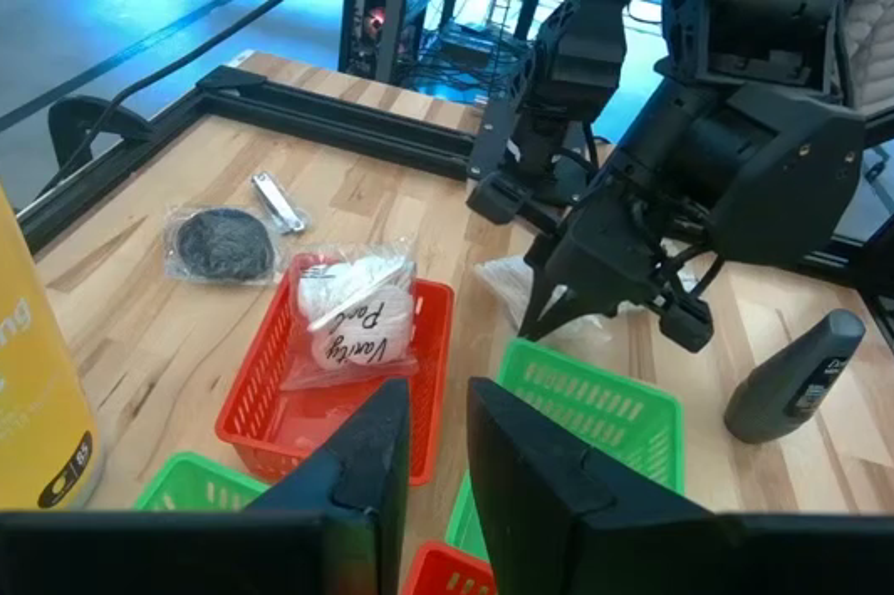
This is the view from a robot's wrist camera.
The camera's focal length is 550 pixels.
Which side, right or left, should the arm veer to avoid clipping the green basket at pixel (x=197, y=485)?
Right
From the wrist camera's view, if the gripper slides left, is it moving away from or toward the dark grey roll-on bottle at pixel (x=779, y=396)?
Away from
